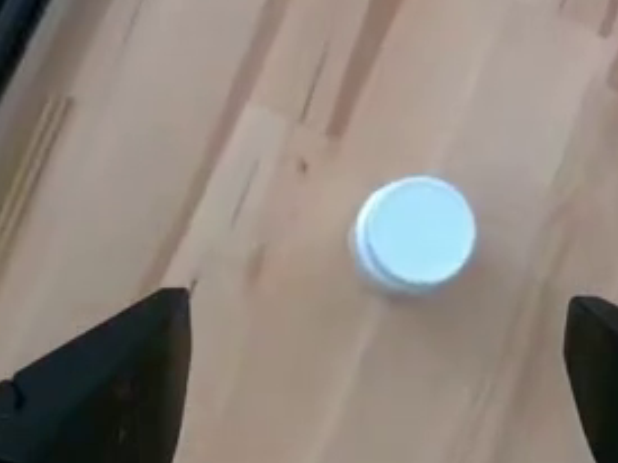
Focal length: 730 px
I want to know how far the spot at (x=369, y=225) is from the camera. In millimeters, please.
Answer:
236 mm.
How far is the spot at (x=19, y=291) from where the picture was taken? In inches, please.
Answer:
11.9 in.
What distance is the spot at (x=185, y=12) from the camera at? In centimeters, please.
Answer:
31.4 cm.
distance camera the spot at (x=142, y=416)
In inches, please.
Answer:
3.4 in.
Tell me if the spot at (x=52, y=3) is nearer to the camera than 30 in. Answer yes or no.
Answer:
Yes.
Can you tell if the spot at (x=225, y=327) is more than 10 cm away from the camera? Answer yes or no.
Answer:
Yes.
